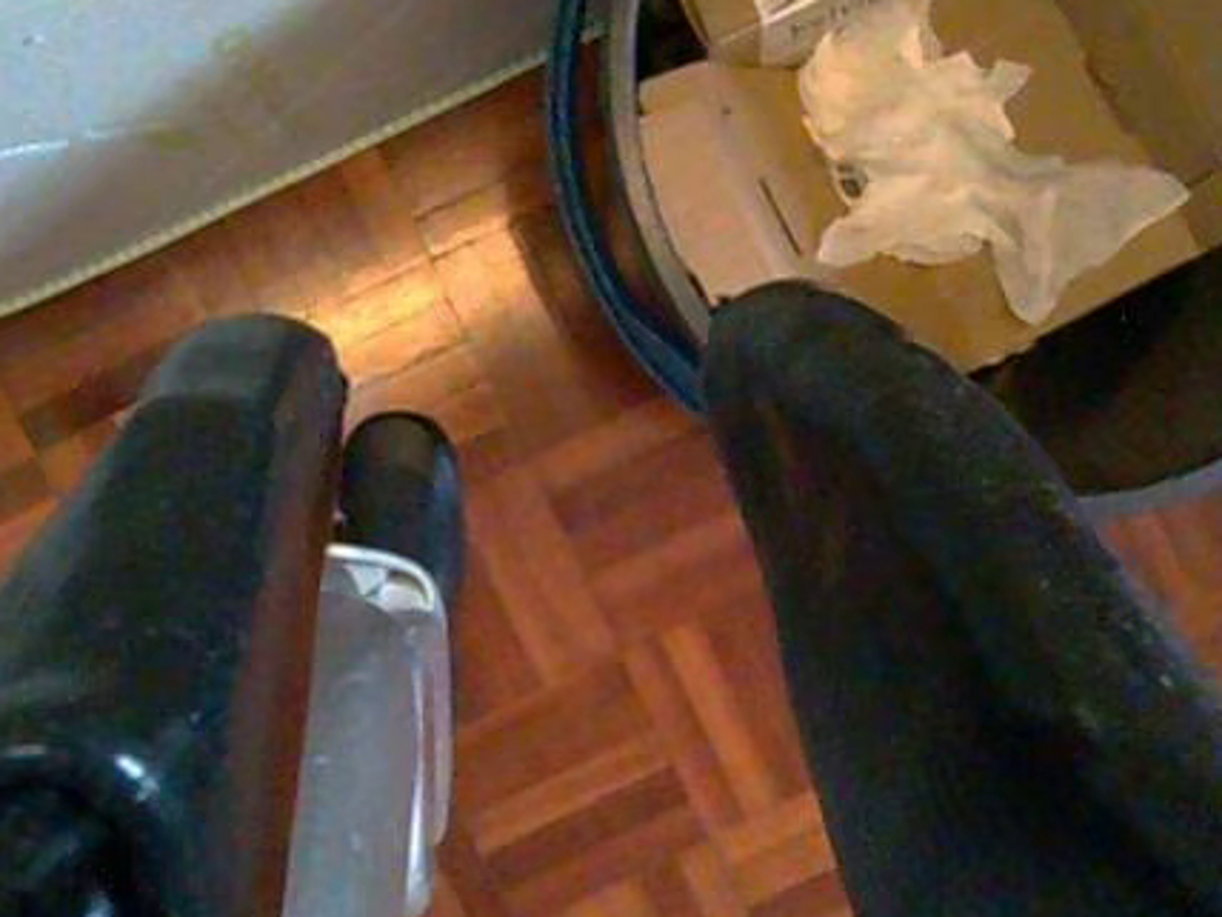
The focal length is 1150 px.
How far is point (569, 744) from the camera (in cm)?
64.5
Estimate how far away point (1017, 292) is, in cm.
46.2
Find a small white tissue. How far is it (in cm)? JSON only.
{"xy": [903, 112], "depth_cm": 45.5}
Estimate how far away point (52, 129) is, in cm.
38.9
